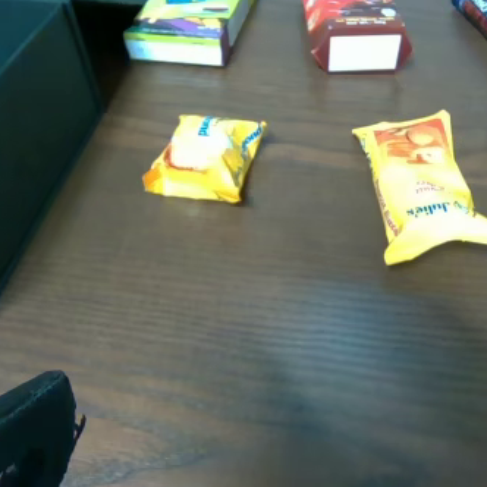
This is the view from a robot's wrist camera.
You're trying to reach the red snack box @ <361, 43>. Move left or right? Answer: right
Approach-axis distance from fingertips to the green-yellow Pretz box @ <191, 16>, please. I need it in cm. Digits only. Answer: 34.8
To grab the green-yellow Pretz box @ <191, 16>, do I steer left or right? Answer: left
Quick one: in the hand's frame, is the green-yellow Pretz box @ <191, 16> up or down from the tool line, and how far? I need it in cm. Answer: 7.2 up
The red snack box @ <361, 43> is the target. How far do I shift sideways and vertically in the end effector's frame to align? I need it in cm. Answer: 4.8 right; 5.3 up
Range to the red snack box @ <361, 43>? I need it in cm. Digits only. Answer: 36.4
